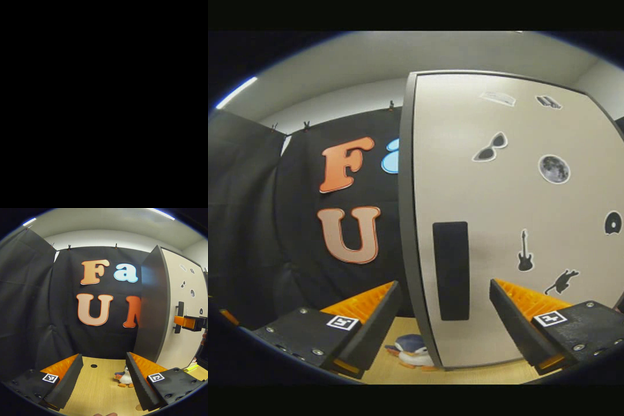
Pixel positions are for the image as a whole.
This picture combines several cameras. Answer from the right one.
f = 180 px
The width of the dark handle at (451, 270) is 0.04 m.
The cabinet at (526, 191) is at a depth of 0.20 m.
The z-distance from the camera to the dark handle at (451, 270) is 0.20 m.
